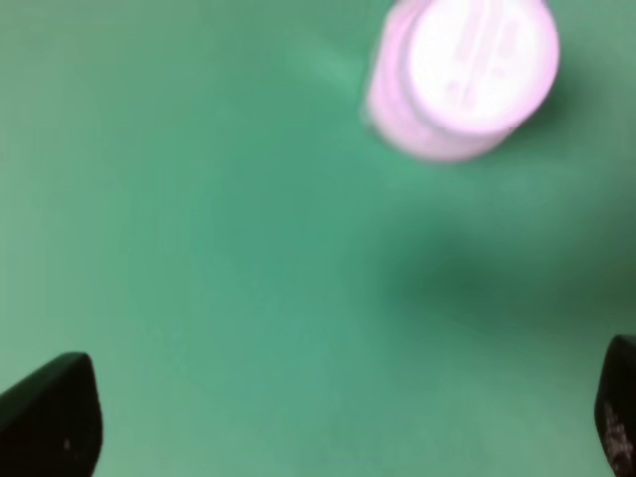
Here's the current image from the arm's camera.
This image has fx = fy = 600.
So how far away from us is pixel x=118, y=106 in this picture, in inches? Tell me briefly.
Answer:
The distance between the lens and pixel x=118, y=106 is 12.5 inches.
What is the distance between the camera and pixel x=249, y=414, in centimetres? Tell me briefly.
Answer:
The z-distance from the camera to pixel x=249, y=414 is 34.2 centimetres.
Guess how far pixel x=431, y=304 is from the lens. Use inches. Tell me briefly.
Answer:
Pixel x=431, y=304 lies at roughly 12.9 inches from the camera.
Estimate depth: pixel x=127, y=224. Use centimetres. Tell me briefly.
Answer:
From the viewpoint of this photo, pixel x=127, y=224 is 32.6 centimetres away.
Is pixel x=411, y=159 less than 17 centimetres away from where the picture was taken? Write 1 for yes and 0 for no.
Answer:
0
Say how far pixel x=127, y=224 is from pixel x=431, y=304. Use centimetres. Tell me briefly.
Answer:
Measured point to point, pixel x=127, y=224 and pixel x=431, y=304 are 17.0 centimetres apart.
